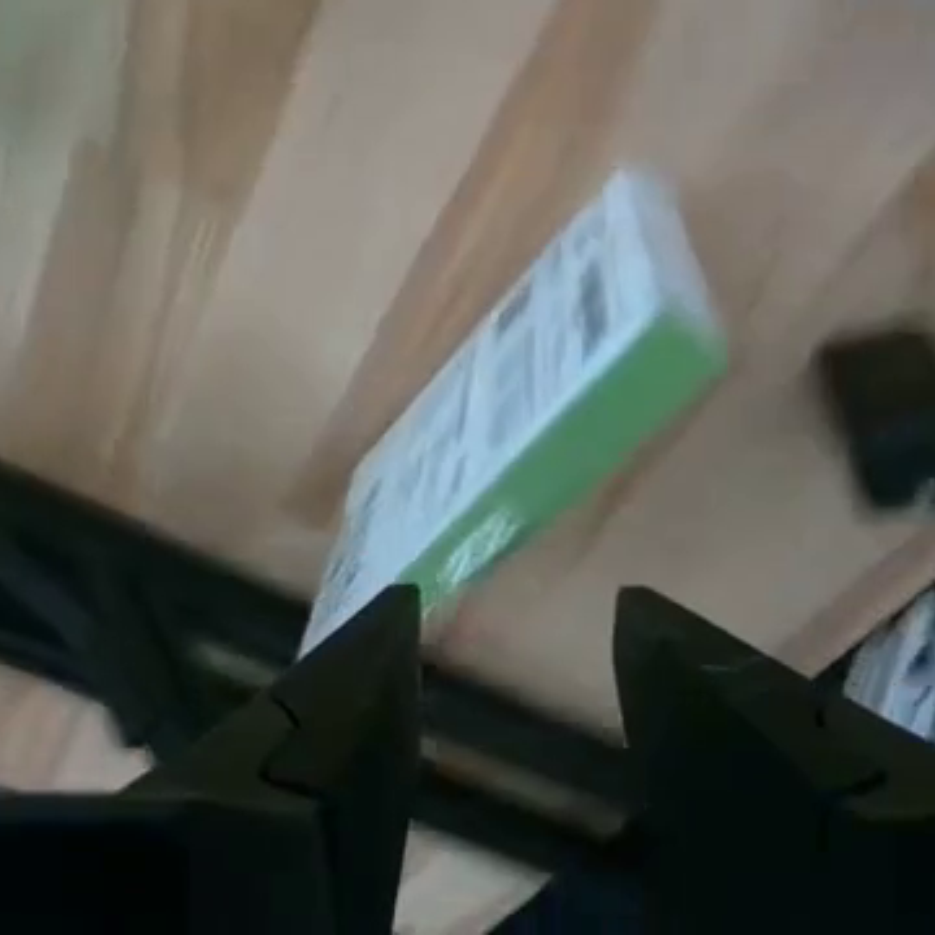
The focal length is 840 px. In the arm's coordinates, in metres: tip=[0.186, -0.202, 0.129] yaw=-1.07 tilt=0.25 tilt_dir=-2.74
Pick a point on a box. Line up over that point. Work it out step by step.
Box: at (588, 359)
Spot straight below the gripper: (509, 439)
Offset right in the picture ≈ 0.012 m
Offset up in the picture ≈ 0.016 m
Picture right, in the arm's axes = (cos(yaw), sin(yaw)) = (cos(-1.07), sin(-1.07)) = (0.480, -0.877)
Picture up, in the arm's axes = (-sin(yaw), cos(yaw)) = (0.877, 0.480)
Move = offset right · picture right + offset up · picture up = 0.012 · (0.480, -0.877) + 0.016 · (0.877, 0.480) = (0.020, -0.003) m
Target = tip + move = (0.186, -0.202) + (0.020, -0.003) = (0.206, -0.205) m
Length of the move = √(0.020² + (-0.003)²) = 0.02022 m
Already lined up (within 0.02 m)? 0.02022 ≥ 0.02, so no
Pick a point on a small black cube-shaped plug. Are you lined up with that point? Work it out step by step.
Small black cube-shaped plug: at (912, 414)
Spot straight below the gripper: (509, 439)
Offset right in the picture ≈ 0.089 m
Offset up in the picture ≈ -0.014 m (measured parallel to the ground, though from here the point appears above the landing spot)
Picture right, in the arm's axes = (cos(yaw), sin(yaw)) = (cos(-1.07), sin(-1.07)) = (0.480, -0.877)
Picture up, in the arm's axes = (-sin(yaw), cos(yaw)) = (0.877, 0.480)
Move = offset right · picture right + offset up · picture up = 0.089 · (0.480, -0.877) + (-0.014) · (0.877, 0.480) = (0.030, -0.085) m
Target = tip + move = (0.186, -0.202) + (0.030, -0.085) = (0.216, -0.287) m
Length of the move = √(0.030² + (-0.085)²) = 0.090 m
Lined up (within 0.02 m)? 0.090 ≥ 0.02, so no
